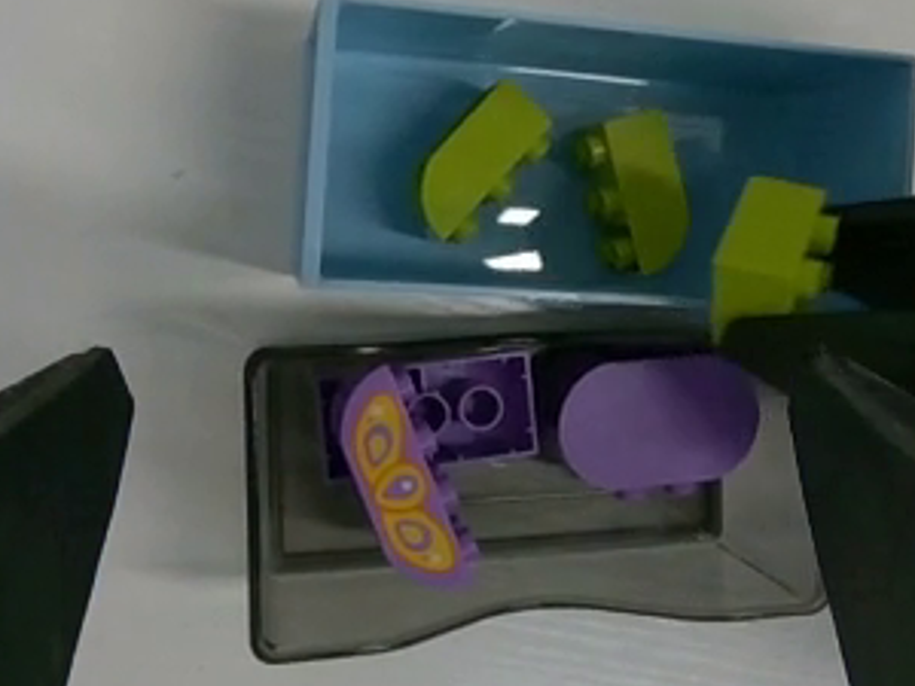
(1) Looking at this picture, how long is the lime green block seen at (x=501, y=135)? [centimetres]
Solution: 4.8 cm
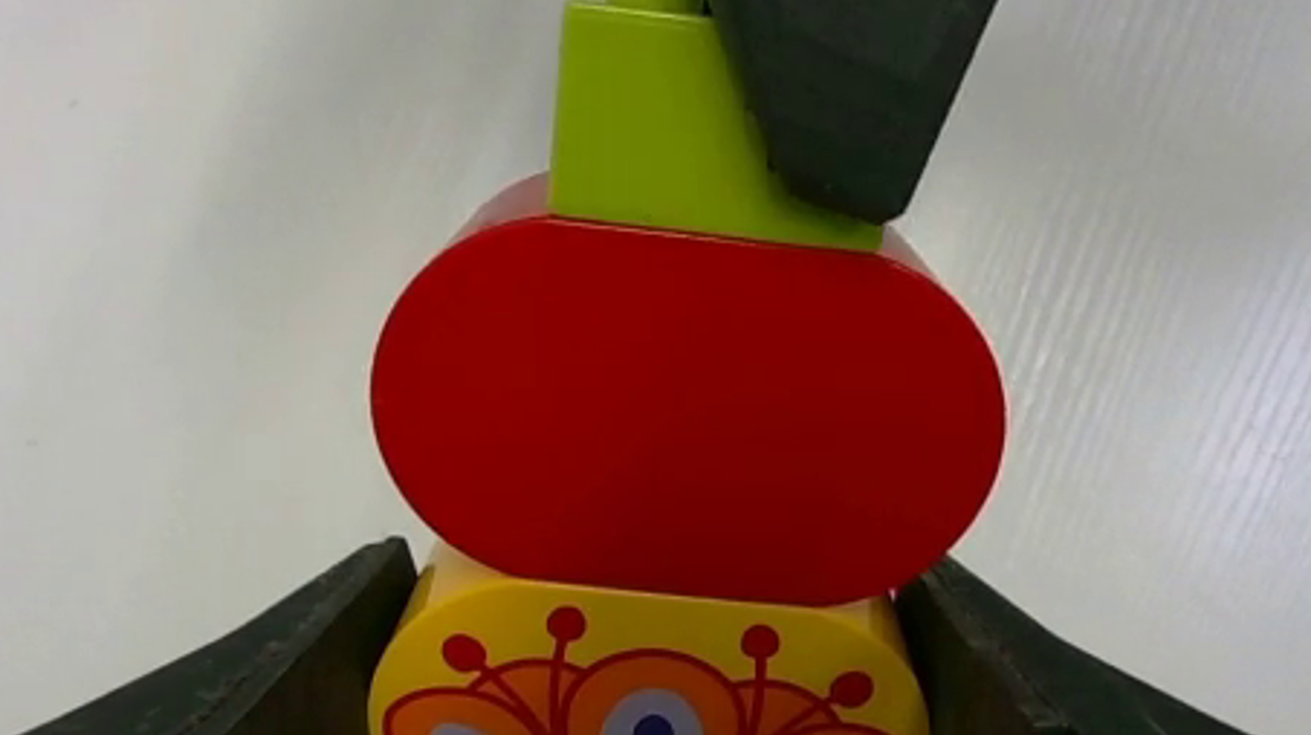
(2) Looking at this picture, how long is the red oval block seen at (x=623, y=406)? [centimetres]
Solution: 6.1 cm
